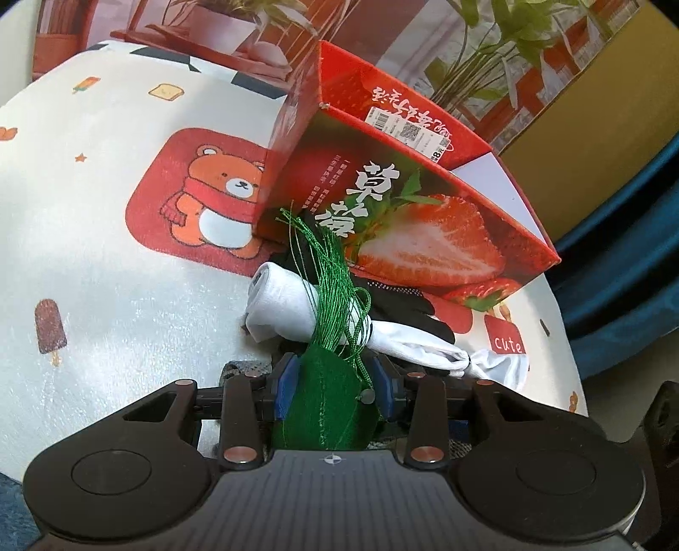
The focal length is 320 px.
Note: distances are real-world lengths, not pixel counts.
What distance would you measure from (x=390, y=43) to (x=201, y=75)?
36.3 cm

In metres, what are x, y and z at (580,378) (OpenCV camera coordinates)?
(0.481, 0.182, 0.459)

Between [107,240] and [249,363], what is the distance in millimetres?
133

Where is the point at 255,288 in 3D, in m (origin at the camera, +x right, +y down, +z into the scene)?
(-0.044, 0.002, 0.178)

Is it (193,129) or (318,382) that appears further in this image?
(193,129)

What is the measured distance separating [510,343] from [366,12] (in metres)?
0.613

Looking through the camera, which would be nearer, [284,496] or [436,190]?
[284,496]

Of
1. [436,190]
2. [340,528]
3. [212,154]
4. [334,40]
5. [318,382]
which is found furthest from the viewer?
[334,40]

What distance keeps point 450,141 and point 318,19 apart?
0.351 m

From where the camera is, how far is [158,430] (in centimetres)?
6.2

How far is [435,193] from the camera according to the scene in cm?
21.4

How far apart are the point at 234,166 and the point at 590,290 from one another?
0.678 m

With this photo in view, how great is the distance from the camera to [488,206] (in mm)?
223

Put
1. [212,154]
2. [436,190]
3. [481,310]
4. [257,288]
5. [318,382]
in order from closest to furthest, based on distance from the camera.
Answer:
[318,382], [257,288], [436,190], [212,154], [481,310]

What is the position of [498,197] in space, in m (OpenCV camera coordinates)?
(0.217, -0.116, 0.366)

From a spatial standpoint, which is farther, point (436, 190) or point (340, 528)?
point (436, 190)

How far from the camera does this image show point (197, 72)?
35.2 centimetres

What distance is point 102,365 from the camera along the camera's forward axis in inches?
5.58

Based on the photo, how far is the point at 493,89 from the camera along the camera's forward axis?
528 millimetres

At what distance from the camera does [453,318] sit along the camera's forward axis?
329 millimetres

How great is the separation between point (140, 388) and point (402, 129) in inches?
15.98

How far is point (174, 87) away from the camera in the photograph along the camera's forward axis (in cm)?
30.7

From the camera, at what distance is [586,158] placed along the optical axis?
0.564 meters
